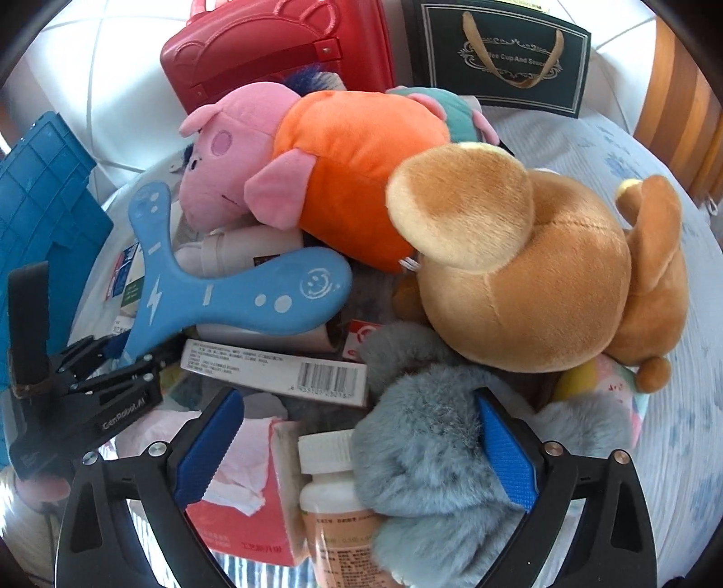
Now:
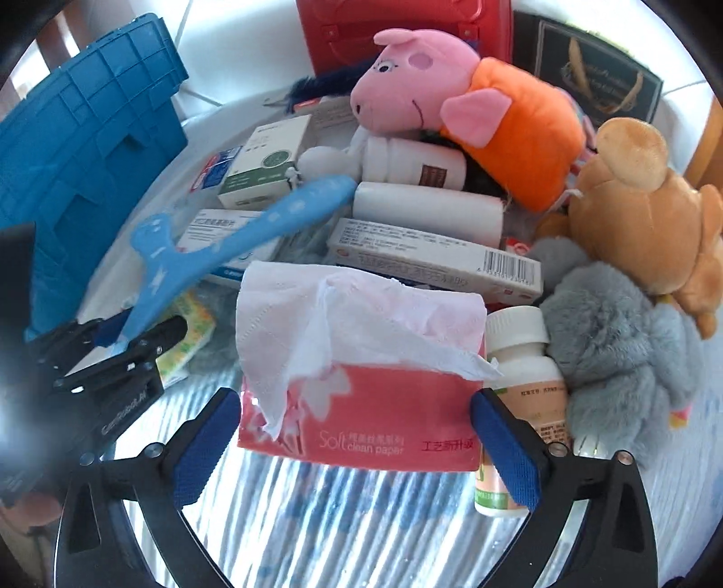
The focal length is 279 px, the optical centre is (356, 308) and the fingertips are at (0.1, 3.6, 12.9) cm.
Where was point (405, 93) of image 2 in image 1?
[210, 190]
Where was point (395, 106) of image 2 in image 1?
[207, 205]
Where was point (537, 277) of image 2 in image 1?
[358, 387]
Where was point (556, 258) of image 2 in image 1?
[385, 357]
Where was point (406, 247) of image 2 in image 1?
[232, 368]
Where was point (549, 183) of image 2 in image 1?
[391, 243]
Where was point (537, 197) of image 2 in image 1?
[382, 263]
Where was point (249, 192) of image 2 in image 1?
[139, 305]
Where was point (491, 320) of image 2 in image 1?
[300, 444]
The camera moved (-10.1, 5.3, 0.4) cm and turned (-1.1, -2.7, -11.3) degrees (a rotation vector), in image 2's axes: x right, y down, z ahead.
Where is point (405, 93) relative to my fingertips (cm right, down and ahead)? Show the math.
In image 1: (210, 190)
Lens distortion: too large to triangulate
Depth: about 14.7 cm
Right of the camera: about 3.3 cm
Down from the camera: about -14.7 cm
Offset = (right, down, depth) - fingertips = (3.3, -14.7, 14.7) - (0.1, 3.6, 12.9) = (3.2, -18.3, 1.8) cm
Would closing now pinch that exact spot? no
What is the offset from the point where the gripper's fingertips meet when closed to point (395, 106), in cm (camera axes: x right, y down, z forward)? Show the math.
In image 1: (207, 205)
Lens distortion: too large to triangulate
Depth: about 15.5 cm
Right of the camera: about 2.7 cm
Down from the camera: about -14.0 cm
Offset = (right, down, depth) - fingertips = (2.7, -14.0, 15.5) - (0.1, 3.6, 12.9) = (2.6, -17.6, 2.6) cm
Would closing now pinch that exact spot? no
